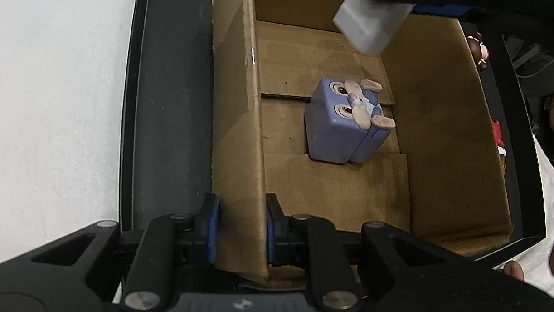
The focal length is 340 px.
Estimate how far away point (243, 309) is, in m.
0.06
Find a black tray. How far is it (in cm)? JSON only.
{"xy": [141, 72], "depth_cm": 23.3}
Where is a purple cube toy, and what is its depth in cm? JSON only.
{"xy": [345, 122], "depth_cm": 19.7}
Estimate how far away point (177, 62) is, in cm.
24.3
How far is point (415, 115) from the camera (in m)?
0.23
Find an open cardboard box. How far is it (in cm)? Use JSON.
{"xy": [445, 109], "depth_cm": 20.1}
